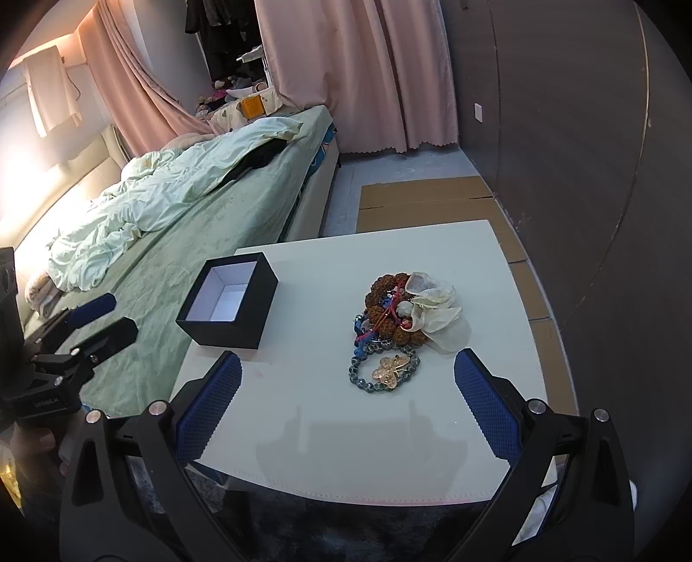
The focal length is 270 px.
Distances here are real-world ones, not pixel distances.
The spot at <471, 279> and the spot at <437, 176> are 126.6 centimeters apart.
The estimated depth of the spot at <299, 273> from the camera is 39.6 centimeters.
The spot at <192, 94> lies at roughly 165.9 centimeters from the camera.
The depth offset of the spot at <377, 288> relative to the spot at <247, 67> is -177.6 centimeters.
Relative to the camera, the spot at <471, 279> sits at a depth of 31.0 centimeters.
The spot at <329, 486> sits 18.8 centimeters from the camera.
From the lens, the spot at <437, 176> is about 137.7 centimeters away.
